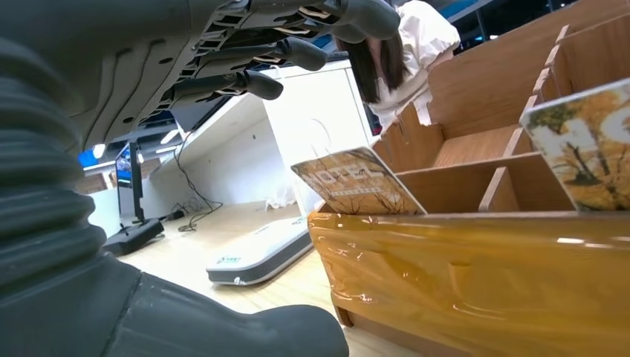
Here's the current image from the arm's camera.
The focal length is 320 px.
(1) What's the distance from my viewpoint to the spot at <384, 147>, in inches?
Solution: Approximately 8.5 in.
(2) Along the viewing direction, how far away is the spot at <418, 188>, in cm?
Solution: Approximately 14.5 cm.
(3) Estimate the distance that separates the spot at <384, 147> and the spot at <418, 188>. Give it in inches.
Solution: Approximately 2.9 in.
